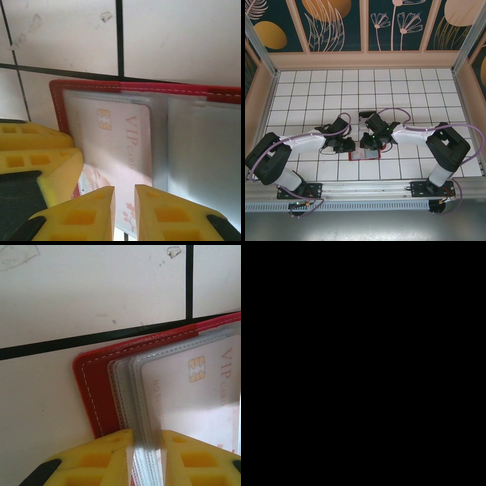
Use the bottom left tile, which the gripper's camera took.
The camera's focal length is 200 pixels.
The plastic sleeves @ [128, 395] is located 1.0 inches from the end effector's fingertips.
